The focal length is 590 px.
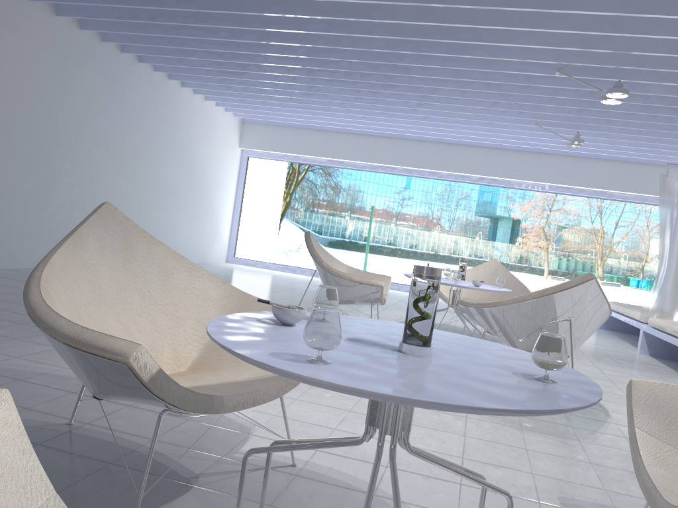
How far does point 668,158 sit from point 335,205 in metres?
5.75

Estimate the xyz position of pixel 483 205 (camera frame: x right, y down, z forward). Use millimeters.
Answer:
(2681, -902, 10880)

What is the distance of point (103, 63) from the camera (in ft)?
21.0

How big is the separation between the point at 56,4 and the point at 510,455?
5713 millimetres

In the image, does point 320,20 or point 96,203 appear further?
point 96,203

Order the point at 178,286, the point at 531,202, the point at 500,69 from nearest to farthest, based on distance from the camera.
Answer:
the point at 178,286
the point at 500,69
the point at 531,202

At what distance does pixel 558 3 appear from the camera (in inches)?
154

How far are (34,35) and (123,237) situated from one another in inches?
178

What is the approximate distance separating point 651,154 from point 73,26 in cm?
725

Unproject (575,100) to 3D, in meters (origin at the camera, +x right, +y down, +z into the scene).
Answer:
(2.49, -1.61, 6.19)

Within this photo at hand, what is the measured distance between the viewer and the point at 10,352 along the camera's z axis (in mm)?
2719

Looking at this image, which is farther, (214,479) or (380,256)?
(380,256)

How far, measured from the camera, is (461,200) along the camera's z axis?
36.0ft

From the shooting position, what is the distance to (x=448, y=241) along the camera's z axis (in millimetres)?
11026

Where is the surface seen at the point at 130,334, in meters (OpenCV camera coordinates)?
(-0.64, 0.25, 1.80)

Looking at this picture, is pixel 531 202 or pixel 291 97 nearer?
pixel 291 97

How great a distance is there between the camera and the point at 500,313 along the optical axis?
3499mm

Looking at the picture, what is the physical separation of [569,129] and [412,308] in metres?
6.75

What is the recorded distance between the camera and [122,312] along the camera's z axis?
181 cm

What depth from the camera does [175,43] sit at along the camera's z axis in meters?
6.11

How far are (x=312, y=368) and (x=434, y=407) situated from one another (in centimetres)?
21

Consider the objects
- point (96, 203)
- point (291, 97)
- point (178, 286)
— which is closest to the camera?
point (178, 286)

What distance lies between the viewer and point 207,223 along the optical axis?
9380 millimetres
